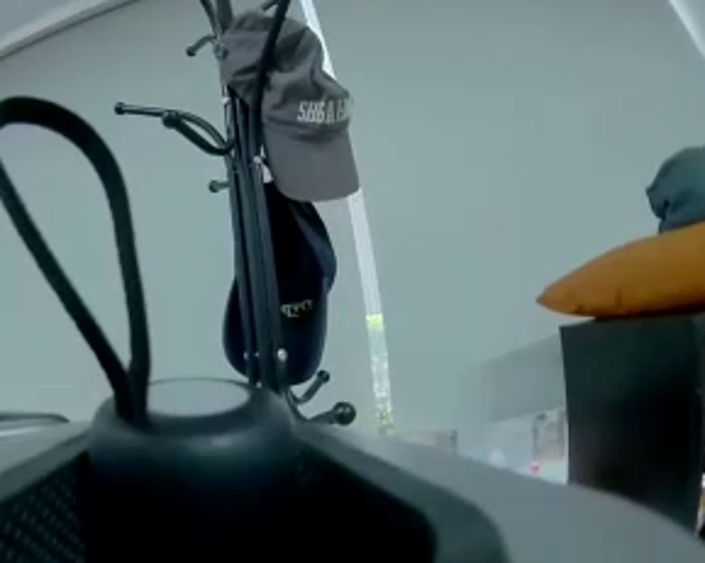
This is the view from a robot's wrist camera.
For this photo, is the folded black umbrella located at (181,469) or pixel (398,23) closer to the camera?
folded black umbrella located at (181,469)
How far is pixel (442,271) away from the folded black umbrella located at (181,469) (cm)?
105.7
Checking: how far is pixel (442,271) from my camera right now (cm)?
108.9
